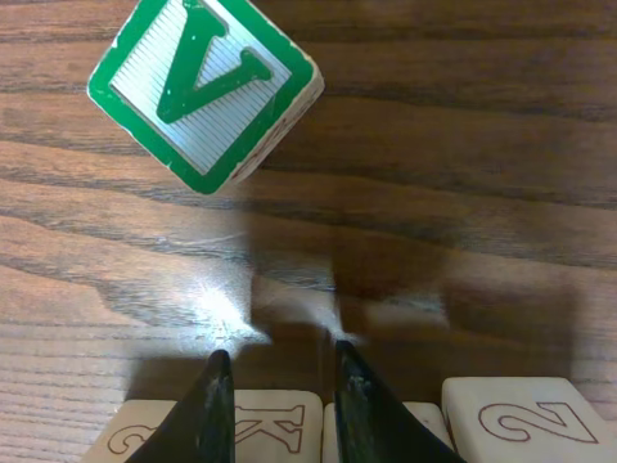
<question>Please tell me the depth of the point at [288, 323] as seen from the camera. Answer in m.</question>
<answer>That's 0.110 m.</answer>
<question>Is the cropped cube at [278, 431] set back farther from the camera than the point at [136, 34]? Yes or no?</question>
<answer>Yes.</answer>
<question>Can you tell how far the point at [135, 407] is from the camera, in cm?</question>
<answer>It's roughly 11.6 cm from the lens.</answer>
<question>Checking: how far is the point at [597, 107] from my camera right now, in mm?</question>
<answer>I'd estimate 92 mm.</answer>
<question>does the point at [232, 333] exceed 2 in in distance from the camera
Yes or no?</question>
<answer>Yes.</answer>
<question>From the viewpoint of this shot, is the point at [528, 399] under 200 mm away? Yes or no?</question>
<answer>Yes.</answer>
